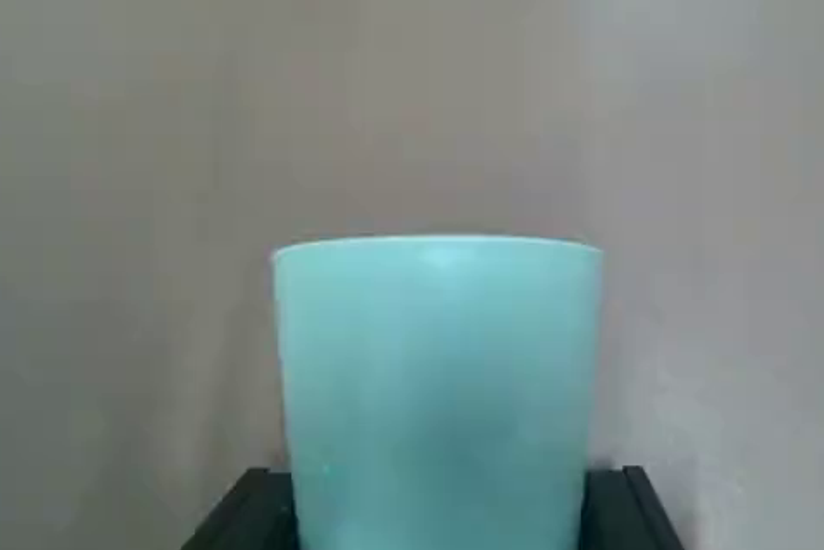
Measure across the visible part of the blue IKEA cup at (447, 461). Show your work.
True size ≈ 5.7 cm
Endpoints: (292, 461), (585, 461)
Size in the image = 585 - 292 = 293 px
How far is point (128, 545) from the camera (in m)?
0.173
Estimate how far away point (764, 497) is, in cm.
16.9
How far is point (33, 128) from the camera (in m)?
0.202
